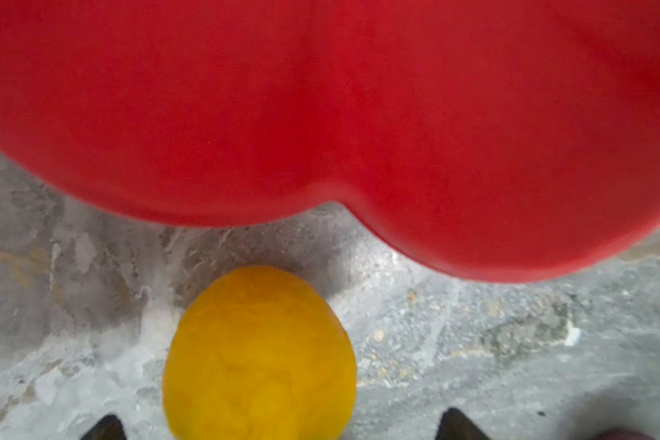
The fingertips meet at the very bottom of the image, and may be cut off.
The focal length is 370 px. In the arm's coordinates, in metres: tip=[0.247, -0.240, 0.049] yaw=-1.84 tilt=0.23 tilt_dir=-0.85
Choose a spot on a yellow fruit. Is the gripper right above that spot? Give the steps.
Yellow fruit: pixel (259, 383)
Spot straight below the gripper: (277, 435)
Offset right in the image ~ -0.006 m
Offset up in the image ~ 0.021 m
Image right, in the arm's axes = (cos(yaw), sin(yaw)) = (cos(-1.84), sin(-1.84)) = (-0.266, -0.964)
Image up, in the arm's axes = (-sin(yaw), cos(yaw)) = (0.964, -0.266)
Move = offset right * image right + offset up * image up = -0.006 * (-0.266, -0.964) + 0.021 * (0.964, -0.266) = (0.022, 0.000) m
Goal = tip + move = (0.247, -0.240) + (0.022, 0.000) = (0.269, -0.240) m
Length of the move = sqrt(0.022**2 + 0.000**2) = 0.022 m
Lined up (within 0.02 m)? 0.022 >= 0.02, so no
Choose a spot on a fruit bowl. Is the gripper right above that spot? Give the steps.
Fruit bowl: pixel (277, 48)
Spot straight below the gripper: (277, 435)
Offset right in the image ~ 0.002 m
Offset up in the image ~ 0.087 m
Image right, in the arm's axes = (cos(yaw), sin(yaw)) = (cos(-1.84), sin(-1.84)) = (-0.266, -0.964)
Image up, in the arm's axes = (-sin(yaw), cos(yaw)) = (0.964, -0.266)
Move = offset right * image right + offset up * image up = 0.002 * (-0.266, -0.964) + 0.087 * (0.964, -0.266) = (0.083, -0.025) m
Goal = tip + move = (0.247, -0.240) + (0.083, -0.025) = (0.330, -0.265) m
Length of the move = sqrt(0.083**2 + (-0.025)**2) = 0.087 m
Lined up (within 0.02 m)? 0.087 >= 0.02, so no
